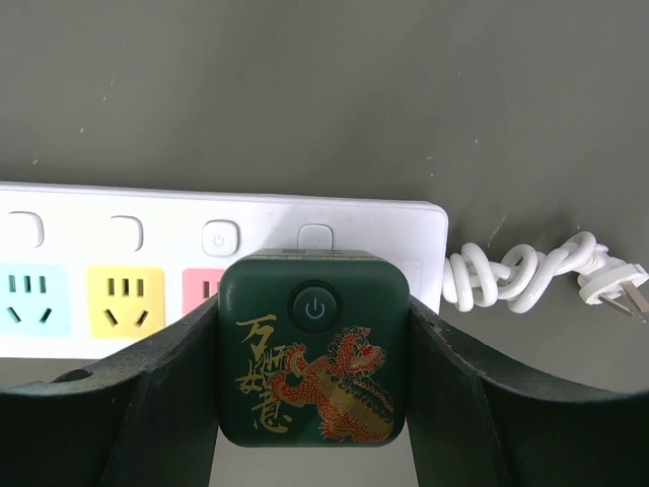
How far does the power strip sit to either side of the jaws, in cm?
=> I'd say 9.1 cm to the left.
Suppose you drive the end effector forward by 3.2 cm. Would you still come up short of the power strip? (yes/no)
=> No
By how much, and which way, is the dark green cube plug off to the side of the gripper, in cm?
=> From here, 0.1 cm to the right.
